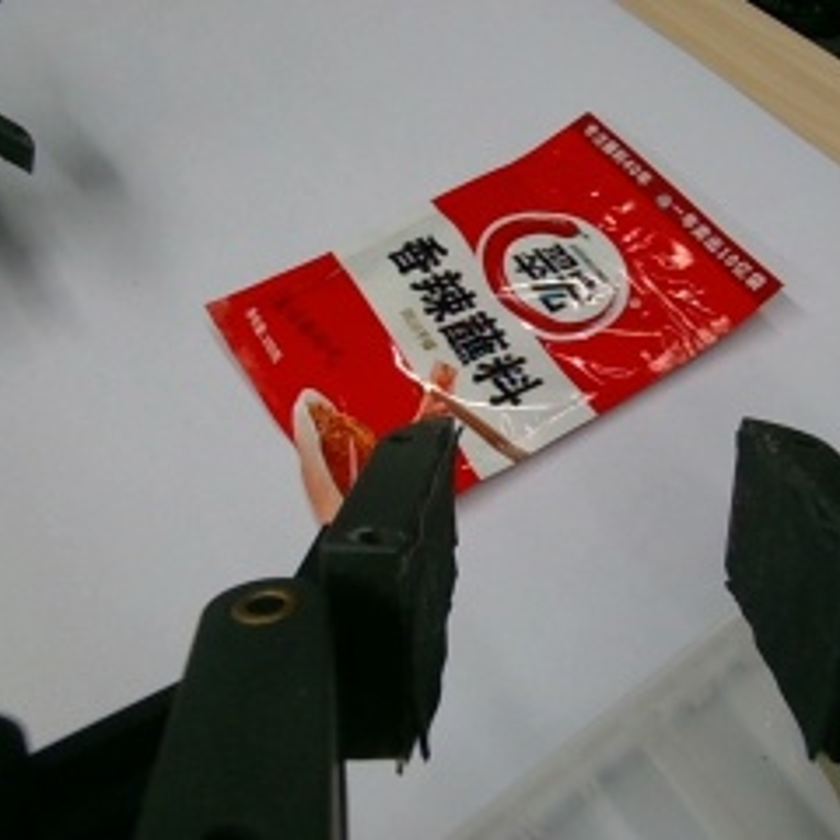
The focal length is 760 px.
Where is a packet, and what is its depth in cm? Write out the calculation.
Pixel: (561, 281)
Edge pixels: (281, 424), (700, 214)
Apparent span = sqrt((700 - 281)^2 + (424 - 214)^2) = 469 px
Physical span: about 22.2 cm
Distance from the camera = focal length * physical span / apparent span = 760 * 22.2 / 469 = 36.0 cm
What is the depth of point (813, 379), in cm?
33.7
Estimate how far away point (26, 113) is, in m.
0.477
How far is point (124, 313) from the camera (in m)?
0.391
